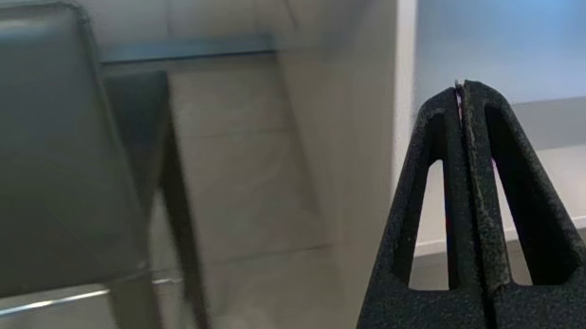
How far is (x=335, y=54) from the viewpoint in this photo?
3.308ft

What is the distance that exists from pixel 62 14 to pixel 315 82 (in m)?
0.835

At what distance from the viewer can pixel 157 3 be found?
242.5 cm

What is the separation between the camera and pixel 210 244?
5.099ft

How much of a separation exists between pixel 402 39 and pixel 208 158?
4.384 feet

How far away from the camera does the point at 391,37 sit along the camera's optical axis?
0.628 metres

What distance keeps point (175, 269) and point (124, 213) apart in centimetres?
90.4

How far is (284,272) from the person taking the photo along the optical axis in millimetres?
1445

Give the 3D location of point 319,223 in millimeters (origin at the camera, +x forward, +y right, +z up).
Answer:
(1594, 75, -149)

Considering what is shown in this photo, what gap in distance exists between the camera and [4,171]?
1.832ft

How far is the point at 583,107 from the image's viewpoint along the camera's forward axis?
40.82 inches

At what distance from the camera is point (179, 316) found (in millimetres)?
1359

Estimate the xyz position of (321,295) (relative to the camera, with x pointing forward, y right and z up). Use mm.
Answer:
(1373, 71, -285)

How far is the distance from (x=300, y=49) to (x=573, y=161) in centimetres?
81.5

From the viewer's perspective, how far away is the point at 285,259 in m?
1.483

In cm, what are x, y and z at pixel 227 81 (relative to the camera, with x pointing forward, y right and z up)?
(232.8, -22.9, 31.2)
